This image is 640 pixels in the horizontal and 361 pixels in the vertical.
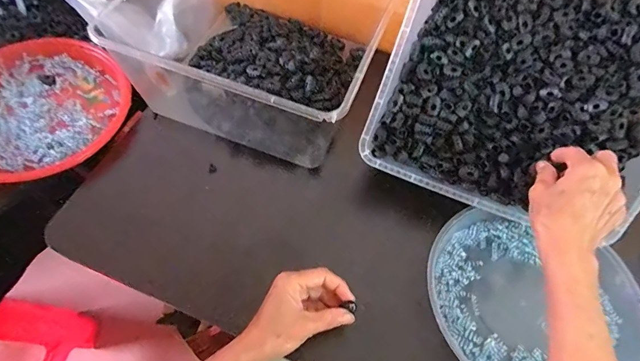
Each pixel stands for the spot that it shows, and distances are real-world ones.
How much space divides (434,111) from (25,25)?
1.981ft

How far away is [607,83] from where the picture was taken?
0.436 metres

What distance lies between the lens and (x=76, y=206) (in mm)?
459

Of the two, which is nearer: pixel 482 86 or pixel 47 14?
pixel 482 86

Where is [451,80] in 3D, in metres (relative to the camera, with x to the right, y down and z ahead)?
(0.155, -0.117, 0.458)

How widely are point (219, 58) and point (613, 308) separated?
1.981 feet

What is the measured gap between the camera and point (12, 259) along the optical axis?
24.46 inches

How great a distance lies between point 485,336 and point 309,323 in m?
0.203

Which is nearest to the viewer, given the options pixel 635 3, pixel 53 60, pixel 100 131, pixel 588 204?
pixel 588 204

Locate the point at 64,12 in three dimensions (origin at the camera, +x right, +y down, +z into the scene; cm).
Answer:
(-40.0, -26.1, 60.5)

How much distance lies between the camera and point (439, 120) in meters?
0.451

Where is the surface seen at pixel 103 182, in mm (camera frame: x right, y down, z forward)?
(-280, 4, 490)

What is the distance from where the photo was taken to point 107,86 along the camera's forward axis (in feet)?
1.827

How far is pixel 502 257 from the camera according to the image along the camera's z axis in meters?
0.473

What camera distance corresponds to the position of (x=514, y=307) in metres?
0.443

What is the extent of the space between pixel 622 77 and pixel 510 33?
127 mm

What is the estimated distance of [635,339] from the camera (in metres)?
0.408

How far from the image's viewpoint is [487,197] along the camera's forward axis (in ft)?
1.474

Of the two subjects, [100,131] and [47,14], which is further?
[47,14]

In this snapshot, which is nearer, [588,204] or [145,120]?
[588,204]

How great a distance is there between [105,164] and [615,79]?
633mm

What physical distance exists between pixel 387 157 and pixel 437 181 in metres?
0.066

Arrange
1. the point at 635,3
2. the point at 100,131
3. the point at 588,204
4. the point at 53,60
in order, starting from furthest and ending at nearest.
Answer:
the point at 53,60
the point at 100,131
the point at 635,3
the point at 588,204
